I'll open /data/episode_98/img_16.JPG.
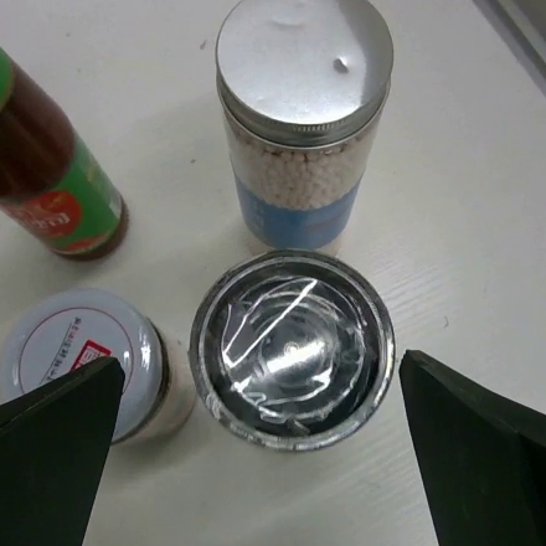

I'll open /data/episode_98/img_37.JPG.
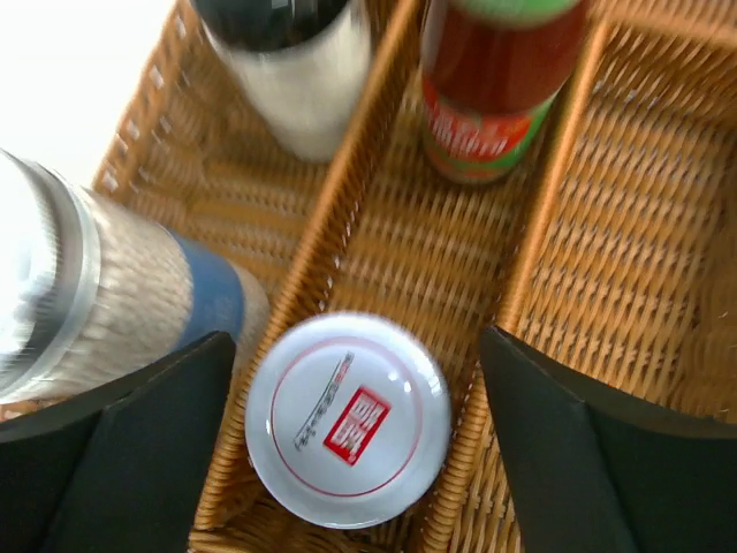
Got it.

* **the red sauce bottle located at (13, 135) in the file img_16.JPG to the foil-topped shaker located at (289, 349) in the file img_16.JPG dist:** 139 mm
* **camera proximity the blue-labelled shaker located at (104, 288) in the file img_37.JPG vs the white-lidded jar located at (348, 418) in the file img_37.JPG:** the blue-labelled shaker
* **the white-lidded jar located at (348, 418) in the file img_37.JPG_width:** 61 mm
